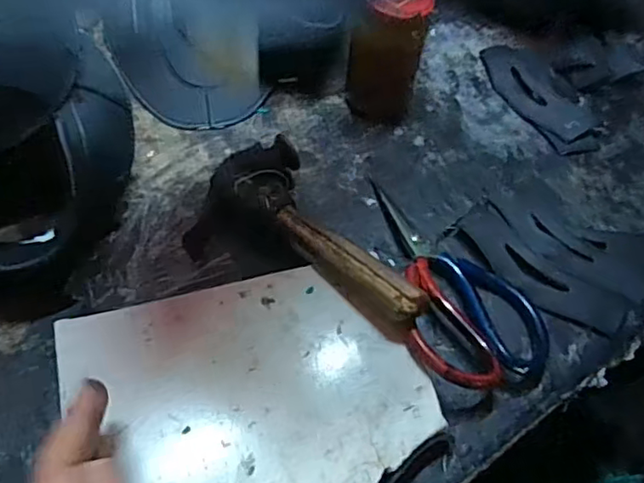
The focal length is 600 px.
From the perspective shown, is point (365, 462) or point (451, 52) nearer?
point (365, 462)

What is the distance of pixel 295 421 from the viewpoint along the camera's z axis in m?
0.359

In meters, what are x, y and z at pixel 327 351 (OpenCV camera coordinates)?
(0.004, 0.071, 0.385)

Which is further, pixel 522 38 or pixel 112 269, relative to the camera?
pixel 522 38

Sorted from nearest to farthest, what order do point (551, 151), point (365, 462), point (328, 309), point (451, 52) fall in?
1. point (365, 462)
2. point (328, 309)
3. point (551, 151)
4. point (451, 52)

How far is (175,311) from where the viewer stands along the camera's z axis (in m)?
0.396

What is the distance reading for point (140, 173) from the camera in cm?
48.5

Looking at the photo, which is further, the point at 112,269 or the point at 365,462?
the point at 112,269

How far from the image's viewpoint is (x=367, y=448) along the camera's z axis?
35.1 cm

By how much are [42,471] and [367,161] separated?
0.342 metres

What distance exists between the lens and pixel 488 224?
0.467 m

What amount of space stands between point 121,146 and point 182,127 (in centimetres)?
7.6

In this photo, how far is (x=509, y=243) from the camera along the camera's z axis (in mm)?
456

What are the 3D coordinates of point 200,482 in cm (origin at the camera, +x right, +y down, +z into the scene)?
(-6.8, 13.6, 33.5)

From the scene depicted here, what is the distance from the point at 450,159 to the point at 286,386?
0.252 meters

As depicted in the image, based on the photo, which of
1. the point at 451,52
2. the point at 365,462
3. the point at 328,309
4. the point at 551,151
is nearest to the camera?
the point at 365,462

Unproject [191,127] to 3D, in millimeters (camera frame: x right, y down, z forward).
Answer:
(-113, -99, 518)

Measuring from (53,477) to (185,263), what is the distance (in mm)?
212

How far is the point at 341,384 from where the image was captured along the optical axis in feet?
1.226

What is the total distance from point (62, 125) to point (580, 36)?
1.588ft

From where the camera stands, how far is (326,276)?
1.371ft

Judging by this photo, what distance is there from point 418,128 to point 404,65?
56 millimetres

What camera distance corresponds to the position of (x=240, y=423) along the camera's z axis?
13.98 inches
